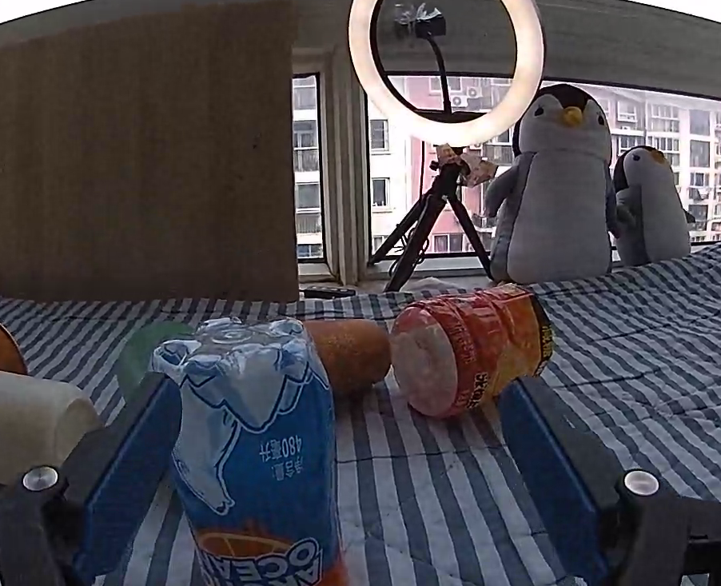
how far the spot at x=201, y=31 from the spot at x=660, y=293
Measure in inches. Digits only.
27.3

Is it the case that the spot at x=660, y=293 is closer to the camera than the spot at x=28, y=562?
No.

how far is the spot at x=13, y=289 from the spot at x=28, y=562 in real life
Measure in inches. Digits only.
29.0

camera to the spot at x=195, y=50 distance pls
Measure in inches. Digits only.
22.5

